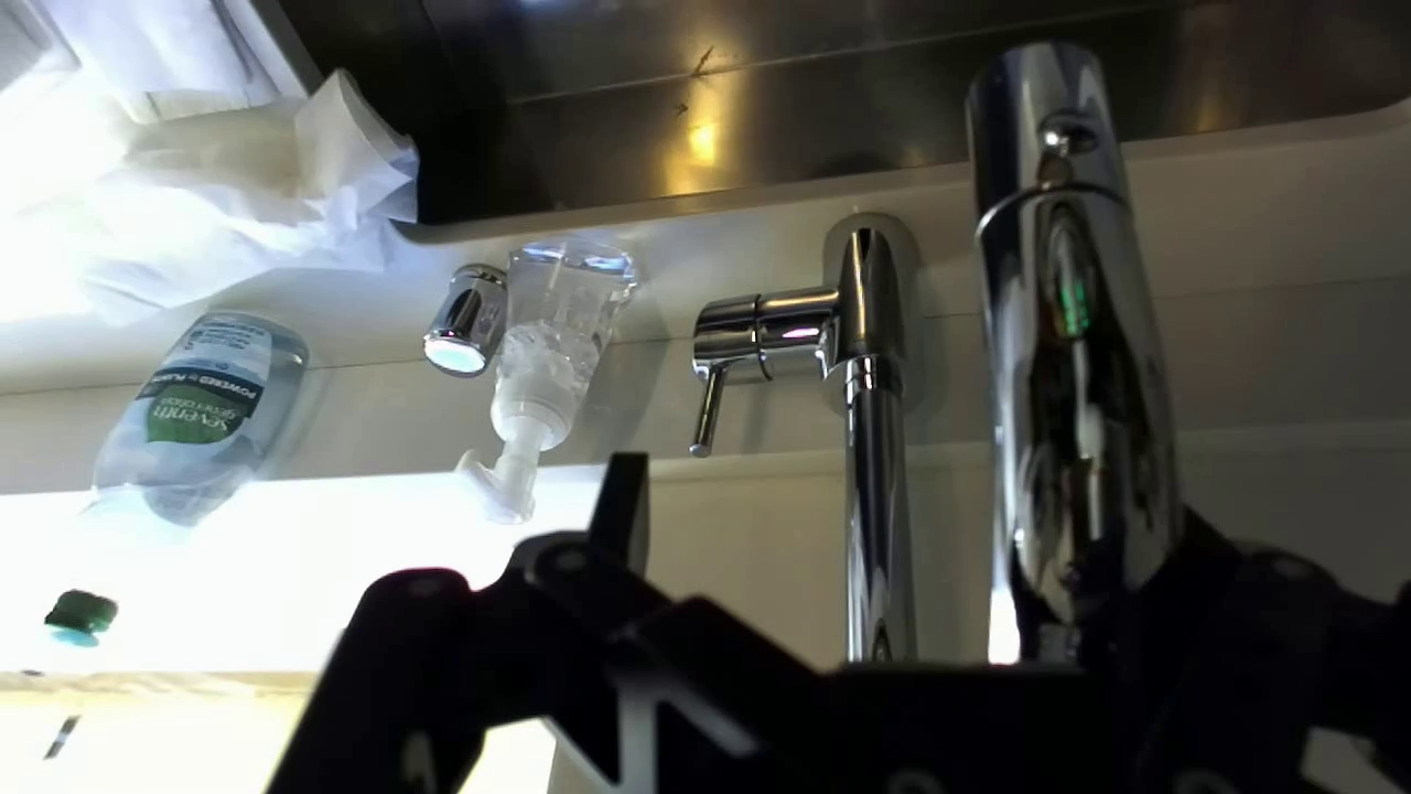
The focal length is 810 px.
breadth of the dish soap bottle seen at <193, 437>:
7.4 centimeters
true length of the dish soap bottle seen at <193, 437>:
22.1 centimeters
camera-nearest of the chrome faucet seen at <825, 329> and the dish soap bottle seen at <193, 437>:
the chrome faucet
